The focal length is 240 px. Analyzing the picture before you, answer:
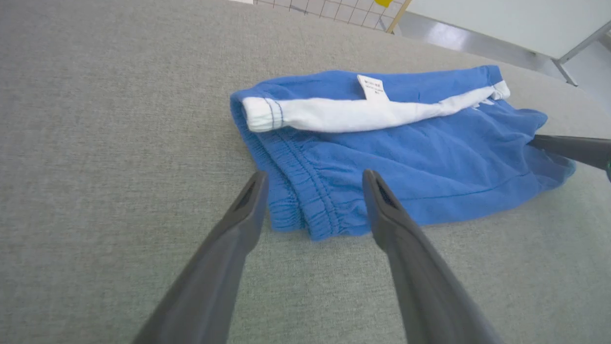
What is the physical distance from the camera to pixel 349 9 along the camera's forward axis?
2.356 ft

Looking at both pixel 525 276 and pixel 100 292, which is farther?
pixel 525 276

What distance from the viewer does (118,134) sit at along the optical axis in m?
0.15

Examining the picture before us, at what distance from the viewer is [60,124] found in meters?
0.14

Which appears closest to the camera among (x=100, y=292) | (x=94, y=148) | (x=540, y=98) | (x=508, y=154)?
(x=100, y=292)

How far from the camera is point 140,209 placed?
134 mm

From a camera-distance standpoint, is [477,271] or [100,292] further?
[477,271]

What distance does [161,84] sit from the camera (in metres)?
0.17

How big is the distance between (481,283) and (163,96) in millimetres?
266

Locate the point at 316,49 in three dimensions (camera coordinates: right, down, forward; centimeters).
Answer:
(1.0, -12.2, 23.4)

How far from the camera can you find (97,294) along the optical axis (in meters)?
0.12

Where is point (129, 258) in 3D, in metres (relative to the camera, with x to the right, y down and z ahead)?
(-0.091, 0.045, 0.124)

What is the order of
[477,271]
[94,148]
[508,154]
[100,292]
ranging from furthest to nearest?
[508,154] → [477,271] → [94,148] → [100,292]

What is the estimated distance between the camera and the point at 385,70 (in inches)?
9.79

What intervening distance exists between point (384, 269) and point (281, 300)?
69mm

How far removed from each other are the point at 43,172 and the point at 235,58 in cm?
14.7

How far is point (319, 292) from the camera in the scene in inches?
5.60

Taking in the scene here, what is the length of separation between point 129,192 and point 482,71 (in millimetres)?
346

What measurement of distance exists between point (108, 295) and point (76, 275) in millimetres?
19

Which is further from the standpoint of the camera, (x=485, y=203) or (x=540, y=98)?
(x=540, y=98)

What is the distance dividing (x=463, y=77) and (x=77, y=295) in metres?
0.34

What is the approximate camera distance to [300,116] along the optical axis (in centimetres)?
14.4

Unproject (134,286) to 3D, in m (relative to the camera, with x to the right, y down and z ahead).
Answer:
(-0.086, 0.058, 0.121)
